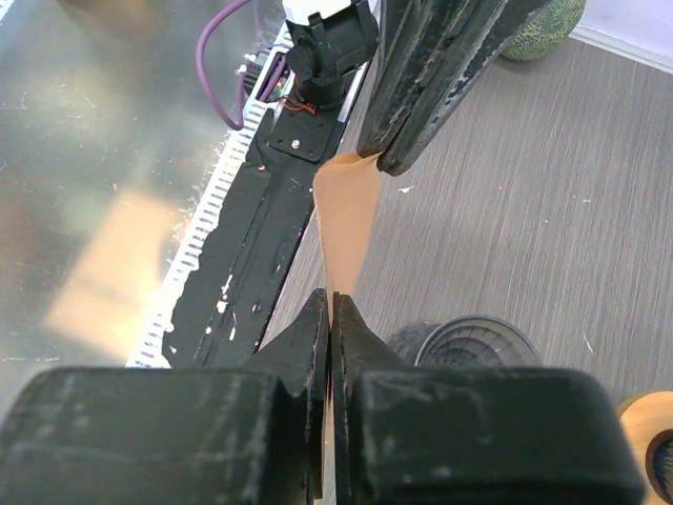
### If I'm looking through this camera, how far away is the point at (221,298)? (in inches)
18.8 inches

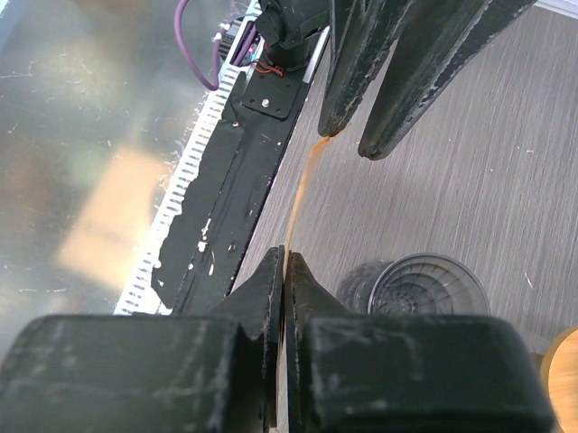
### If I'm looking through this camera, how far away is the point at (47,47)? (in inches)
20.2 inches

